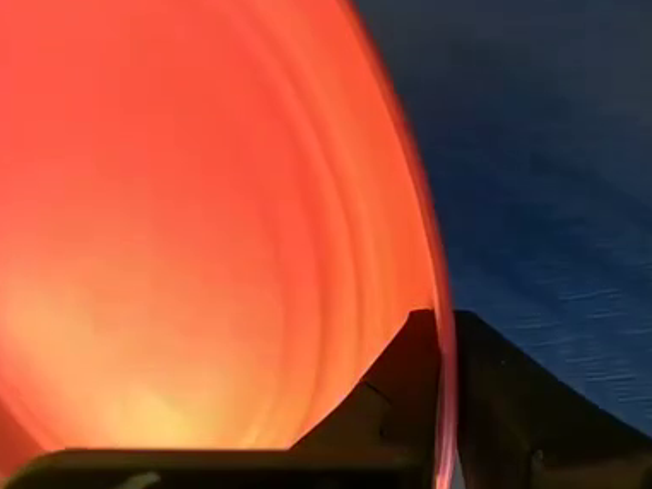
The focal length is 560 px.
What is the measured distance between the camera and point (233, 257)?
0.447 ft

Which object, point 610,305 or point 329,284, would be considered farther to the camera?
point 610,305

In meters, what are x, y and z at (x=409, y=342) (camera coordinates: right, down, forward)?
(0.014, 0.016, 0.088)

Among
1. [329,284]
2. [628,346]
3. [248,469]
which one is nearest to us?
[248,469]

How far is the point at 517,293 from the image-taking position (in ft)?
0.703

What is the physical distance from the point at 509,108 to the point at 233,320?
5.56 inches

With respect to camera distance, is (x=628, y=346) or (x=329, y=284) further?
(x=628, y=346)

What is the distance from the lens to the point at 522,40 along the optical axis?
210 mm

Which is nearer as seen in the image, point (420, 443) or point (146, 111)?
point (420, 443)

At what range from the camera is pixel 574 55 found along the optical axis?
20.0cm

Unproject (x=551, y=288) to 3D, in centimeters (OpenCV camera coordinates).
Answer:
(8.8, 1.7, 20.8)

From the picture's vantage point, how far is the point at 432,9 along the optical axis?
23.0 centimetres

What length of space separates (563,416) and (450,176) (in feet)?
0.569

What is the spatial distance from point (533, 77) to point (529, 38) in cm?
1.6

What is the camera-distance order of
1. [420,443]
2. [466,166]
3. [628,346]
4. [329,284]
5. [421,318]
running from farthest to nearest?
[466,166]
[628,346]
[329,284]
[421,318]
[420,443]

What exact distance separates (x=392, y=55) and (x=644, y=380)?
0.167 m

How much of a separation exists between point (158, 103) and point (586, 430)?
0.378ft

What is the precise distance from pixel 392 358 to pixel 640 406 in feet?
0.524

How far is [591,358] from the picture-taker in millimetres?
202

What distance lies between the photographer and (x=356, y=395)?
71mm

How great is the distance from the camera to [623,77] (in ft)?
0.625

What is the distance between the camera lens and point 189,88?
0.429 ft

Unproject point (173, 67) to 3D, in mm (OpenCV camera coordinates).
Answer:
(-34, -40, 131)
